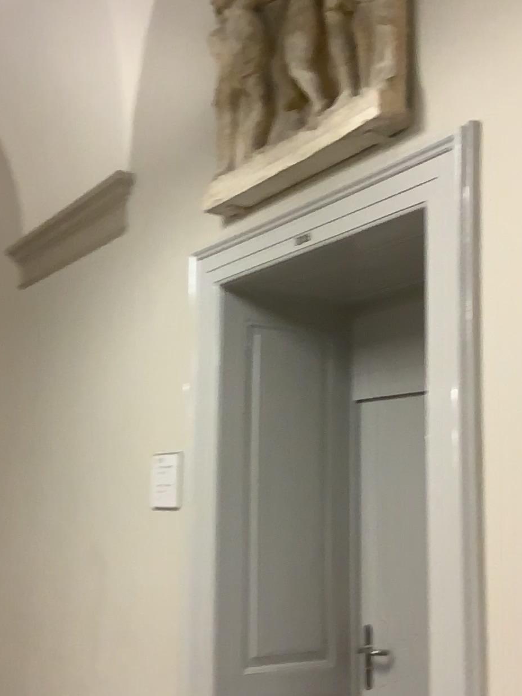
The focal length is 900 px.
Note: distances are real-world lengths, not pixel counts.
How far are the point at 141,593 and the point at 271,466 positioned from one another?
2.51 ft

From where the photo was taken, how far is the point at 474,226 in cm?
225

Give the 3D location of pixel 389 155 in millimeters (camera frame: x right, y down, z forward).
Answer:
(357, -536, 2526)

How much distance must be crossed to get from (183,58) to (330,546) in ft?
6.89

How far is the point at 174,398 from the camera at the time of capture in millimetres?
3441

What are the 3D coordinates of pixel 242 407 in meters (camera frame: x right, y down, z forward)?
(-0.07, 0.22, 3.27)

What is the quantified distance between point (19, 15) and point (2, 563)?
2732 millimetres

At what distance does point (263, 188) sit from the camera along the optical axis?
3038mm

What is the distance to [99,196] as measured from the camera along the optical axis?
13.3 ft

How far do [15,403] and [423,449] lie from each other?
8.09 ft

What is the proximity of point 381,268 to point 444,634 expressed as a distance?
1.34m

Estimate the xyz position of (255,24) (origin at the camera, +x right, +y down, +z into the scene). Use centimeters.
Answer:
(-2, -111, 311)

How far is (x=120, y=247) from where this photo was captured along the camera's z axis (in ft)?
13.3

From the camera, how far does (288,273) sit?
311cm

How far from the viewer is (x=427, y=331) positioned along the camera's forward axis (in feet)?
7.62

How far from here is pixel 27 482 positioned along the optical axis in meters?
4.61

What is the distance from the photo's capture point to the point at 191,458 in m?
3.24

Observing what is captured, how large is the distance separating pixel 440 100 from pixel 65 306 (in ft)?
8.77
